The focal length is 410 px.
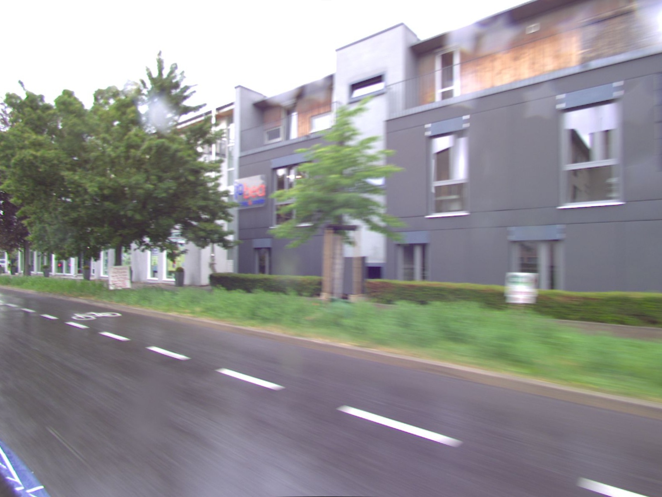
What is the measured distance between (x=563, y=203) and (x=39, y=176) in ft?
50.0

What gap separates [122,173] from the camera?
13441mm

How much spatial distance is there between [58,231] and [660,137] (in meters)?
18.1

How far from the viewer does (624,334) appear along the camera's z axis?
904cm

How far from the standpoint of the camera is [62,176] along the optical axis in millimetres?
11990

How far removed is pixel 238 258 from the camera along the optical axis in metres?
19.9

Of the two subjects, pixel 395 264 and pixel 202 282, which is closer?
pixel 395 264

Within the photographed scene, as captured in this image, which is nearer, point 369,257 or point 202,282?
point 369,257

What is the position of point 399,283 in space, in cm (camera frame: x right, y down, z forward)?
(214, 107, 1283)

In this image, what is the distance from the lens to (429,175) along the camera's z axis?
1365cm

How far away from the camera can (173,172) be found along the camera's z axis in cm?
1298

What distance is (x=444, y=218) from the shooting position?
13217mm

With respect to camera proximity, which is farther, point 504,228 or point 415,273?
point 415,273

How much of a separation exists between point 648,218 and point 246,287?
44.9ft

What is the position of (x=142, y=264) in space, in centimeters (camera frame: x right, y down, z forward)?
(-1176, 93, 2565)

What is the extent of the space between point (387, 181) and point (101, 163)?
8810mm

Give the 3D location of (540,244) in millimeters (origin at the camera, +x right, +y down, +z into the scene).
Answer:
(5837, -101, 11514)

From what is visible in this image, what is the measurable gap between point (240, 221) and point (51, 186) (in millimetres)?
7729

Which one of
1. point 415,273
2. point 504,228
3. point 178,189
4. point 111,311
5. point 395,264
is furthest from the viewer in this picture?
point 415,273

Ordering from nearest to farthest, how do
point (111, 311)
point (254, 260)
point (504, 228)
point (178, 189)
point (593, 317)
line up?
point (593, 317), point (111, 311), point (504, 228), point (178, 189), point (254, 260)

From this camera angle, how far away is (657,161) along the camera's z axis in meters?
9.90

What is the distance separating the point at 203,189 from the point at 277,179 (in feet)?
18.6

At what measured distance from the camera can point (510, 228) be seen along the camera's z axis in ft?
39.3
